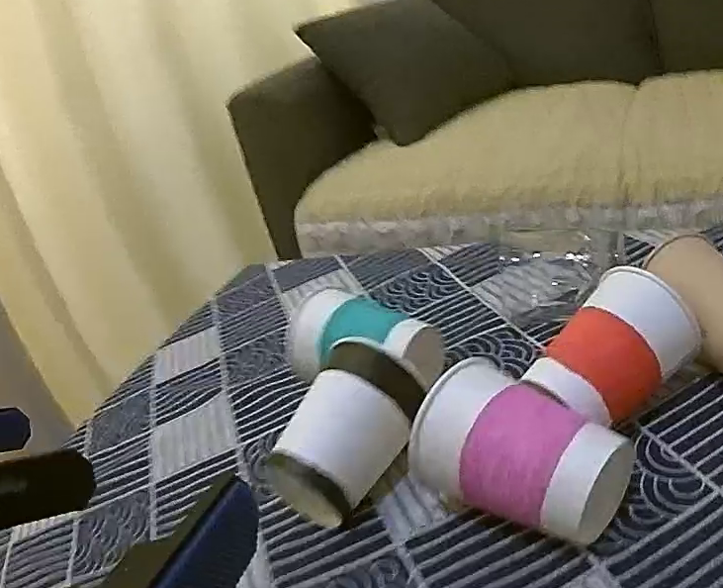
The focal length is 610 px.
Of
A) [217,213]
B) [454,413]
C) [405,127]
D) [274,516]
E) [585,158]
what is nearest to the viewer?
[454,413]

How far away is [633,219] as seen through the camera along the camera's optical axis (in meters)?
0.781

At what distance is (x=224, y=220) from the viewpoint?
4.280ft

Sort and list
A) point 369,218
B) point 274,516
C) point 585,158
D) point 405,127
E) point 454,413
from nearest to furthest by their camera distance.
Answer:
point 454,413
point 274,516
point 585,158
point 369,218
point 405,127

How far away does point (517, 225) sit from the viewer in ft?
2.890

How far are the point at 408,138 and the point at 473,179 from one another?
23.0 cm

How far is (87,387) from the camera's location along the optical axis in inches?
39.49

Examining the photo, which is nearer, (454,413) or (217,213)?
(454,413)

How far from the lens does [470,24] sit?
1.223 metres

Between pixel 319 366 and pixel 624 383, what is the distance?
20.6 cm

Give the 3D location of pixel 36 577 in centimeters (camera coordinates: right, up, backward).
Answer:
(-25.3, -19.9, -36.7)

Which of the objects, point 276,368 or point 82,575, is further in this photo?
point 276,368

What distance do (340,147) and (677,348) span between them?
937 millimetres

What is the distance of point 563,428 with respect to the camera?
256 mm

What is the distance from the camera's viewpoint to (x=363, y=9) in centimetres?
112.5

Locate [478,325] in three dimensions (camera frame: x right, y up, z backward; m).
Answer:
(0.091, -0.024, -0.468)

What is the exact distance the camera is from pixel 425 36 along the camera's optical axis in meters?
1.135

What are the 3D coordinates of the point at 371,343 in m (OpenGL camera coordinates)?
(0.006, -0.029, -0.351)

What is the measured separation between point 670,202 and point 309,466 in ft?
2.149

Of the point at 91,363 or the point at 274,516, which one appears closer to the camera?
the point at 274,516

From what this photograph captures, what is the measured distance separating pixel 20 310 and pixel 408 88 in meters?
0.793

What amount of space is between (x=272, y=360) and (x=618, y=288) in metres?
0.311

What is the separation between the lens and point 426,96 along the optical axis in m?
1.104
